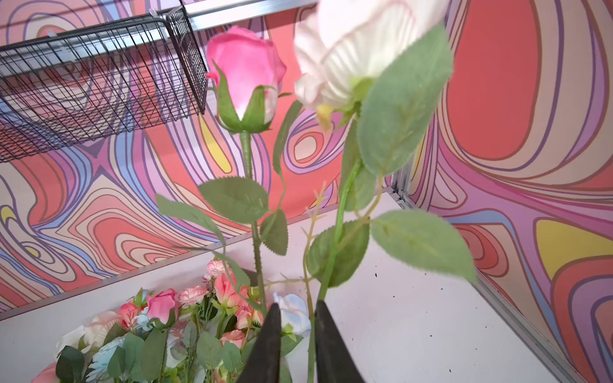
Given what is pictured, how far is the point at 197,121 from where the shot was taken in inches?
17.11

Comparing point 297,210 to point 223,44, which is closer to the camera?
point 223,44

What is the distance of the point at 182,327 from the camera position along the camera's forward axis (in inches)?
15.31

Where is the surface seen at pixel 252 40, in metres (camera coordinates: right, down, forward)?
(-0.025, -0.084, 0.126)

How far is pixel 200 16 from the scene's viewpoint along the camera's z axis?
31.2 centimetres

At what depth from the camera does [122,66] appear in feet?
1.17

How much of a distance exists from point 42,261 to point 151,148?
40.6 centimetres

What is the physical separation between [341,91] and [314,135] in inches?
16.74

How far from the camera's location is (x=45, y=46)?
28.9 cm

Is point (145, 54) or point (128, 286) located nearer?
point (145, 54)

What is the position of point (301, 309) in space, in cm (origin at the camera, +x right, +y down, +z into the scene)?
(1.3, 18.9, 36.5)

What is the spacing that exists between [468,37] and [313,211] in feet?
1.51

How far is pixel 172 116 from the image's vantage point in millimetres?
408

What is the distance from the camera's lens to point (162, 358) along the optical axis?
36.0 cm

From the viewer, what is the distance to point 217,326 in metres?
0.39

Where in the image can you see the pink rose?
(245,72)

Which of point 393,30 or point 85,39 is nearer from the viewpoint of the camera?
point 393,30

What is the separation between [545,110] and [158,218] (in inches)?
28.89
